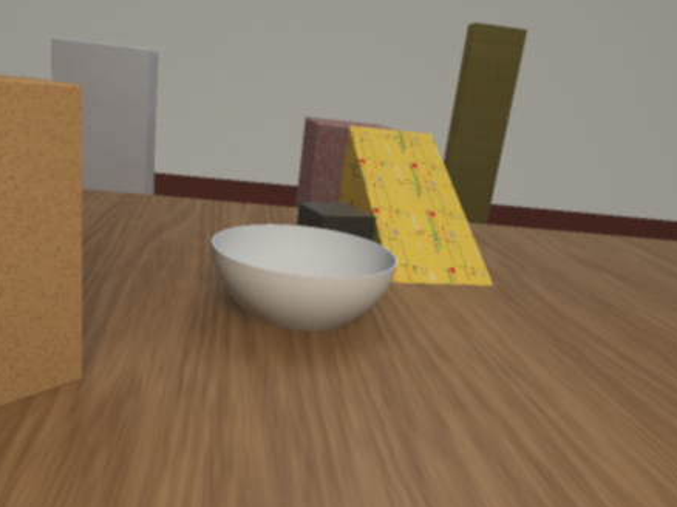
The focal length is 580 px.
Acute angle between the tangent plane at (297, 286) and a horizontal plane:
81 degrees
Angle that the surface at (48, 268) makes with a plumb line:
0 degrees
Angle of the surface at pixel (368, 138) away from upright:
56 degrees
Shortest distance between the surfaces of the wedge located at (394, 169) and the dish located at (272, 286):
0.064 m
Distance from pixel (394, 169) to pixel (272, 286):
0.300 m
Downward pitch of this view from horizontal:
15 degrees
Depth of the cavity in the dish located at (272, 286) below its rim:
0.043 m
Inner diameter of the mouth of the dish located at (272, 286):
0.128 m
